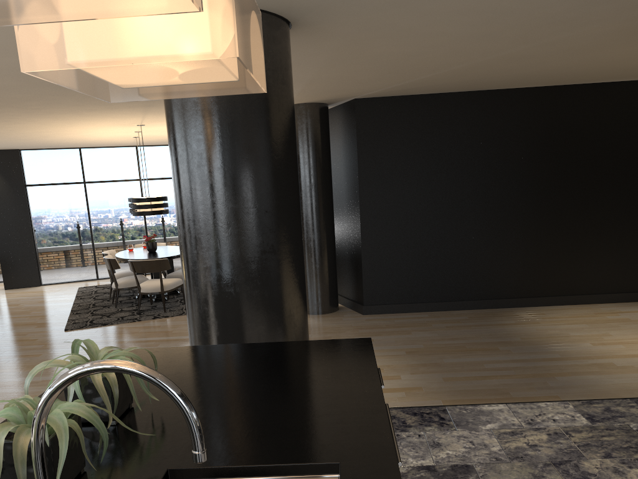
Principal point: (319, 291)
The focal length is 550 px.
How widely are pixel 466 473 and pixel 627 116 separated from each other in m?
5.77

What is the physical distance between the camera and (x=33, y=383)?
17.4 ft

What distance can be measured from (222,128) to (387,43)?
174cm

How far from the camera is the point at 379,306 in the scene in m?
7.23

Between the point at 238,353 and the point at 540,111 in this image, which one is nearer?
the point at 238,353

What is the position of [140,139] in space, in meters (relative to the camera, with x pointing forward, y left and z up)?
(10.27, 3.33, 2.85)

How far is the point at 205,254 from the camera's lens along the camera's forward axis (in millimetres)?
3273

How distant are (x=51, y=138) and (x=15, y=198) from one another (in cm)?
238

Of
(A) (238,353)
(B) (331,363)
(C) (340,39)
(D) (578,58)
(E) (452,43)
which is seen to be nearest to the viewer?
(B) (331,363)

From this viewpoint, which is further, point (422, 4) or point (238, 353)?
point (422, 4)

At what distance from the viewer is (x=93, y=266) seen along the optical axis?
11660 millimetres

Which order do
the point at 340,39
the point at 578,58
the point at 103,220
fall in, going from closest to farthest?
the point at 340,39 → the point at 578,58 → the point at 103,220

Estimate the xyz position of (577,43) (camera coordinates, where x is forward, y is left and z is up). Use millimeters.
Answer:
(4532, -2133, 2044)

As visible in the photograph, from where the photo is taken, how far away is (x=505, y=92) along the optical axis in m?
6.69

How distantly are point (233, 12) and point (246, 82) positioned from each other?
54cm

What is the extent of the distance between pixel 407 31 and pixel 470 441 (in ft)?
9.10

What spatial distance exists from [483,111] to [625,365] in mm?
3478

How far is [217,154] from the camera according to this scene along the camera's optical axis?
10.4ft

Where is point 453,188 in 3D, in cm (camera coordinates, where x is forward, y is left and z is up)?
(693, -169, 131)

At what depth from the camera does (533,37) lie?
166 inches

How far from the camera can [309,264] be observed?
24.0 feet

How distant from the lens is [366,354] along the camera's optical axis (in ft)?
7.02
